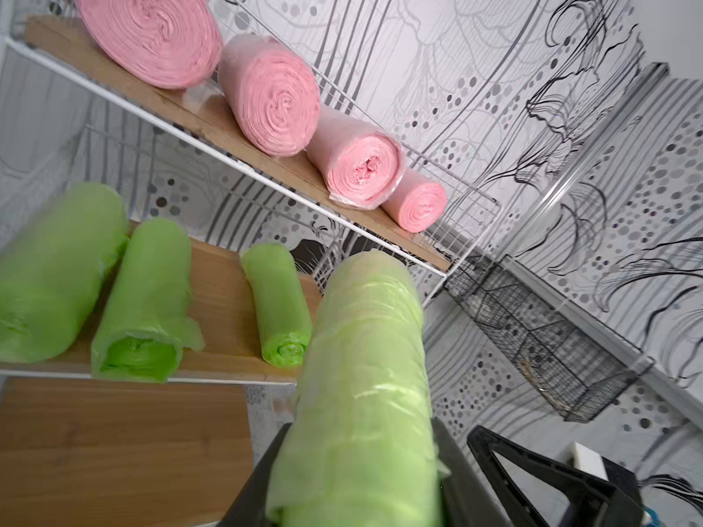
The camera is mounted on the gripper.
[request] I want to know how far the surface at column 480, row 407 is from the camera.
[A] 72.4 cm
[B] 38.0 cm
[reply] [A] 72.4 cm
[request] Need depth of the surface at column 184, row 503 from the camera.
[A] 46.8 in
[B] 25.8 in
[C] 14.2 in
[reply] [C] 14.2 in
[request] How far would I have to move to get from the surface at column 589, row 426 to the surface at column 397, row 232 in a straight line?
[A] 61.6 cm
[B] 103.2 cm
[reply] [A] 61.6 cm
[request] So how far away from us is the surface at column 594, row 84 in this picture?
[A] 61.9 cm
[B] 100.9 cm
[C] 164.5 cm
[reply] [A] 61.9 cm
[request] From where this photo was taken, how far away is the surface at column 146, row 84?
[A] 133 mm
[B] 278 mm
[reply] [A] 133 mm
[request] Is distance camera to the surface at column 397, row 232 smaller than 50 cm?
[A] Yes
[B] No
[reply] [A] Yes
